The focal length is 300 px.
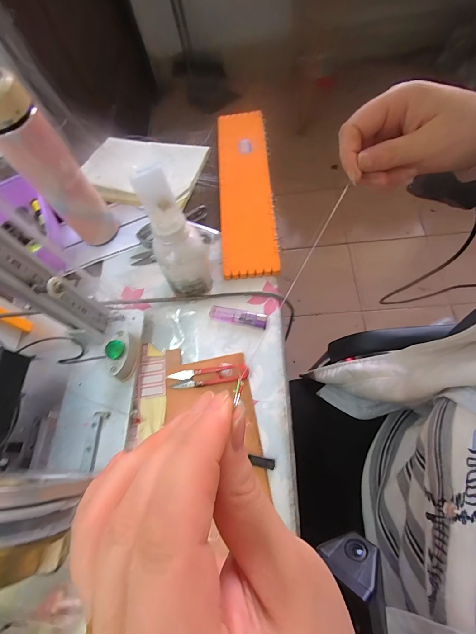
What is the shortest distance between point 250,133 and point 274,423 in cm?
48.0

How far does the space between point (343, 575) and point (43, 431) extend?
347 millimetres

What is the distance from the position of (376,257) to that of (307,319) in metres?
0.410

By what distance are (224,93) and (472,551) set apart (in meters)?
1.936

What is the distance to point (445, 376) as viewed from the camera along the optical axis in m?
0.231

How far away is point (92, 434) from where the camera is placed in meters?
0.341

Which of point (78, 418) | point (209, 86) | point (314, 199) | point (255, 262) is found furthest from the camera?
point (209, 86)

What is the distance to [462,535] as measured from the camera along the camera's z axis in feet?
0.621

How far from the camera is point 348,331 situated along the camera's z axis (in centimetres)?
107.2

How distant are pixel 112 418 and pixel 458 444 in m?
0.334

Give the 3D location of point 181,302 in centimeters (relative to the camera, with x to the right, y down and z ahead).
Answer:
(-8.0, -2.0, 42.5)

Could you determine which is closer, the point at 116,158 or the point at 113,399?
the point at 113,399

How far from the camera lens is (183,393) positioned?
37.0 centimetres

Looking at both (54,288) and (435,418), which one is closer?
(435,418)

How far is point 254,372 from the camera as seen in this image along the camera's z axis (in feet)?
1.228

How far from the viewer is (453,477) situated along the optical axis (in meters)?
0.208

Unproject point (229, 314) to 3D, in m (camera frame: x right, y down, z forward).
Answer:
(-0.012, -0.004, 0.401)

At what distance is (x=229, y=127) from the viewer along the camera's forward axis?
530 millimetres

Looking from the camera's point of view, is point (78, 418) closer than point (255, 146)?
Yes

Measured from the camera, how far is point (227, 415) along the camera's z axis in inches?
3.94

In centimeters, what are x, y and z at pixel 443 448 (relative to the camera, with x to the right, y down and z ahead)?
(15.3, 9.8, 22.3)

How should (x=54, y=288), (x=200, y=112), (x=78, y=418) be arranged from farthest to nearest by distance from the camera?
(x=200, y=112), (x=78, y=418), (x=54, y=288)

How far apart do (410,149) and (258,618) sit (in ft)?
0.921
